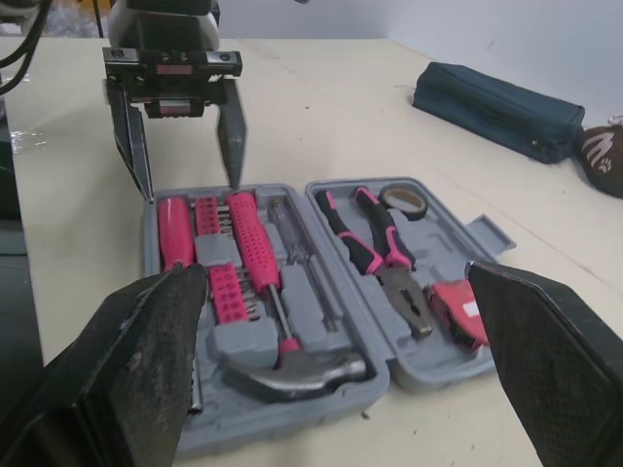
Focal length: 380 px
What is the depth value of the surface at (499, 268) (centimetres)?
9.1 cm.
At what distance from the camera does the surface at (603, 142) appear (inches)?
18.4 in.
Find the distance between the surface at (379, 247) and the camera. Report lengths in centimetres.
28.2 cm.
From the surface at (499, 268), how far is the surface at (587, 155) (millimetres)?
502 mm.
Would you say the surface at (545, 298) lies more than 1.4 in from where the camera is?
Yes.
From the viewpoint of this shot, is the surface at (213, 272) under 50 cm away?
Yes.
